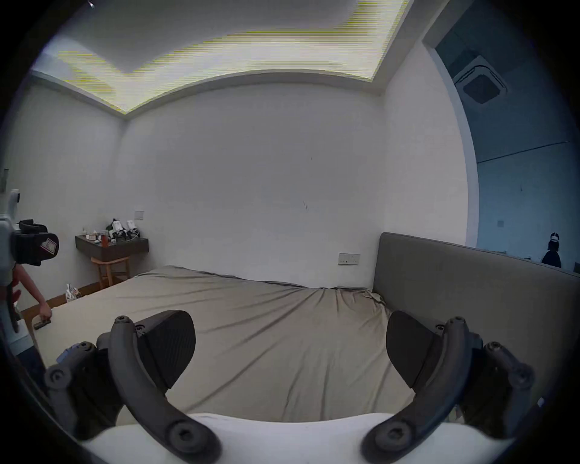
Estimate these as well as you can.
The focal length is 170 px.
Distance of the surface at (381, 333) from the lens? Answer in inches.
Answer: I'd say 28 inches.
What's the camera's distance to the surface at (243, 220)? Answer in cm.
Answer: The depth is 137 centimetres.
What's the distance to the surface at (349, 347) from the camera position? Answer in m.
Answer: Somewhere near 0.64 metres.
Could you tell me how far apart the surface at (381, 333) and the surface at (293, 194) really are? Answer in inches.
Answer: They're about 44 inches apart.
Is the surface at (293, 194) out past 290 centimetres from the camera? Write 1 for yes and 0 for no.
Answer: 0
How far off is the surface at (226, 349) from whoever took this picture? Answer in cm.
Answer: Around 58 centimetres.
